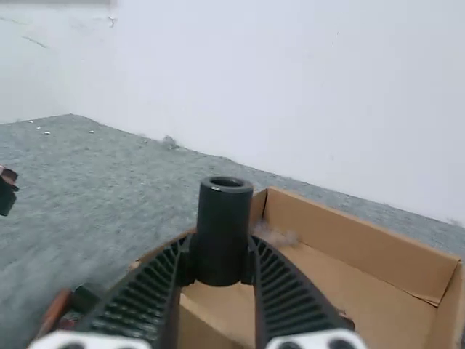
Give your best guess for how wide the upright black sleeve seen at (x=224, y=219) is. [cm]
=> Roughly 1.8 centimetres.
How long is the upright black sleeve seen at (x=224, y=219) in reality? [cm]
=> Roughly 3.9 centimetres.
